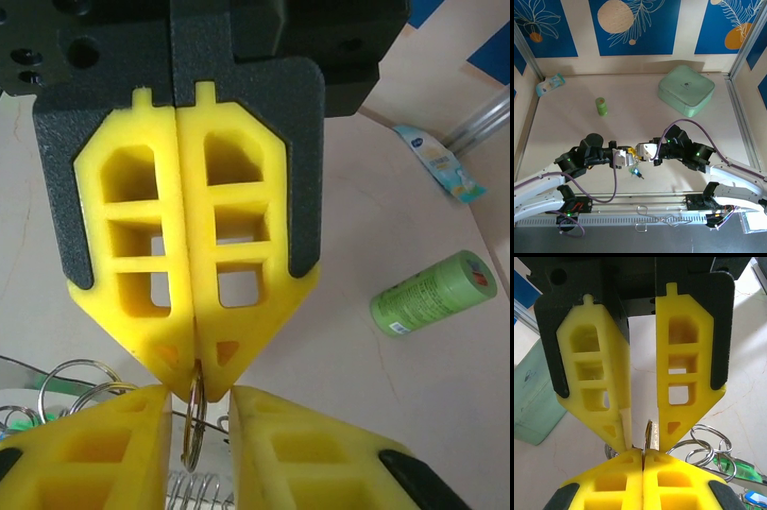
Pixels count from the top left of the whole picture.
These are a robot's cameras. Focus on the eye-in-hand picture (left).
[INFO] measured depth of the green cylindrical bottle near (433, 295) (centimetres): 38.6
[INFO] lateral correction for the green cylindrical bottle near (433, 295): right
